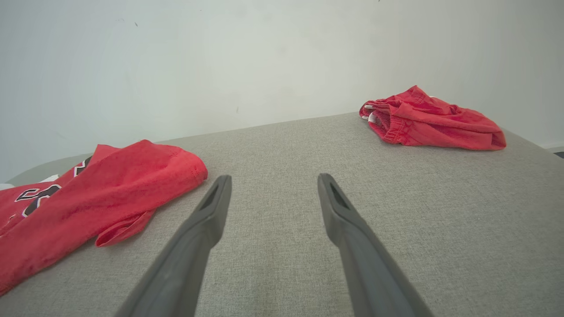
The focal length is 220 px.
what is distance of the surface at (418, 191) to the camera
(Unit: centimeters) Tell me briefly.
Somewhere near 22.5 cm.
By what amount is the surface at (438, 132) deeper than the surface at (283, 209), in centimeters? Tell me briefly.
4.6 cm behind.
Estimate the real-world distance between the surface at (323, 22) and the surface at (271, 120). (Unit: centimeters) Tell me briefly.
Roughly 27.1 cm in a straight line.
